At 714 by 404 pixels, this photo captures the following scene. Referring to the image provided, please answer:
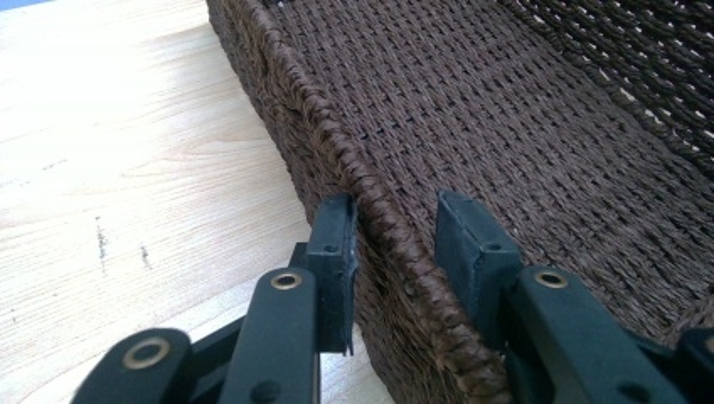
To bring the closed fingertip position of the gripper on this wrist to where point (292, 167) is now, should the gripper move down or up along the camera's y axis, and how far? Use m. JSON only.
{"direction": "up", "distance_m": 0.028}

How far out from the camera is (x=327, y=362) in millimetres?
175

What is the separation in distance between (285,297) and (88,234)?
0.20 meters

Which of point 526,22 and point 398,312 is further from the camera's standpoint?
point 526,22

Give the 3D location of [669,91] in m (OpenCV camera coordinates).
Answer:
(0.217, -0.077, 0.252)

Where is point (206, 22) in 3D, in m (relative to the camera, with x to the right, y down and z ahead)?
(-0.136, -0.162, 0.327)

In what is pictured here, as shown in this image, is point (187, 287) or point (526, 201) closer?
point (187, 287)

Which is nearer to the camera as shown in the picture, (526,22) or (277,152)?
(277,152)

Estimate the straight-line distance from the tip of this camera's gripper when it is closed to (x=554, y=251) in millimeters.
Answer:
138

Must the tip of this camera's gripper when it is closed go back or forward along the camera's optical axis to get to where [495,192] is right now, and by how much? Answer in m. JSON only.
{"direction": "forward", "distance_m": 0.111}

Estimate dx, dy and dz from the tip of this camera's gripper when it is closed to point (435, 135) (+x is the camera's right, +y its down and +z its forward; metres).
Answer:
(0.043, -0.052, 0.132)

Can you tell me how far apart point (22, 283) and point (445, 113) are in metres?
0.27

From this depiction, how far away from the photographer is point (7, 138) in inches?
9.62

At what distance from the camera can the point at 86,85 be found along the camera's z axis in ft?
0.91

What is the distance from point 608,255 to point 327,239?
0.20m

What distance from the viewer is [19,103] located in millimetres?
263

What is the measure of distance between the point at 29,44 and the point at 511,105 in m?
0.39

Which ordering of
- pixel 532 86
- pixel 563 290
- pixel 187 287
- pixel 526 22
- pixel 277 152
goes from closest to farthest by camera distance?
pixel 563 290 → pixel 187 287 → pixel 277 152 → pixel 532 86 → pixel 526 22

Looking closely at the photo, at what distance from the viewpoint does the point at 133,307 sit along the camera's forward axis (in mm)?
186

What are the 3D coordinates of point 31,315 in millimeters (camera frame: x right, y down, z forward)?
(-164, 57, 182)

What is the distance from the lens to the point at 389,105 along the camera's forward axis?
0.26 meters

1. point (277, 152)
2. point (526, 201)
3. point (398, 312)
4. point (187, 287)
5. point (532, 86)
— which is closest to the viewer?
point (398, 312)

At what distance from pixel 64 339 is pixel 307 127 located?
0.16 m

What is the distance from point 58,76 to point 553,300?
1.185 ft

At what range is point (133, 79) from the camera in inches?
11.06

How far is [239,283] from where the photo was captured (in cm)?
19.5

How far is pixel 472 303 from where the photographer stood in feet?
0.26
